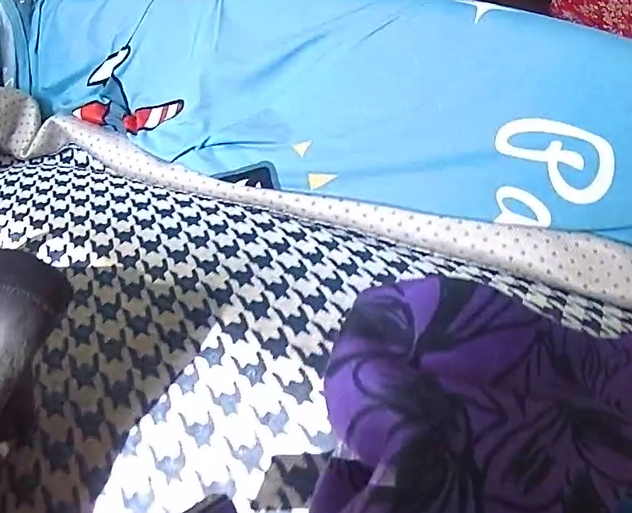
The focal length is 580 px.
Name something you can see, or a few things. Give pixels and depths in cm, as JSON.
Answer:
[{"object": "blue printed fabric backrest", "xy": [382, 85], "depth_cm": 40.7}]

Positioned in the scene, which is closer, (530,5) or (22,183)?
(22,183)

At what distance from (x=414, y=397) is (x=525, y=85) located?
0.282m

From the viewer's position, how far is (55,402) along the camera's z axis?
0.805ft

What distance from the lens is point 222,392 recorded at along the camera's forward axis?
0.255 m

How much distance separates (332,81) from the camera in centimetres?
42.1

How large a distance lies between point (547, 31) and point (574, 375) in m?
0.269

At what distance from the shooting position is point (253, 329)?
0.973 feet

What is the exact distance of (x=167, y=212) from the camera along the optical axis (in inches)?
16.29

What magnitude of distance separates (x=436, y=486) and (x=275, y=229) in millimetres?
266

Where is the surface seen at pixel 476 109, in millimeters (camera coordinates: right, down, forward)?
(106, -104, 381)

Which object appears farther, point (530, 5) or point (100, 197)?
point (530, 5)

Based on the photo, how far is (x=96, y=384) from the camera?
10.12 inches

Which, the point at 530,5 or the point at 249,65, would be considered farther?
the point at 530,5

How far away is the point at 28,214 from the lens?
1.331 ft

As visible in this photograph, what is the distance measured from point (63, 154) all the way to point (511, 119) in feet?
1.395

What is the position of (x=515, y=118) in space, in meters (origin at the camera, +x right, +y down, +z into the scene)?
(0.130, -0.097, 0.371)

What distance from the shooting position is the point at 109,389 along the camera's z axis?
0.834 ft
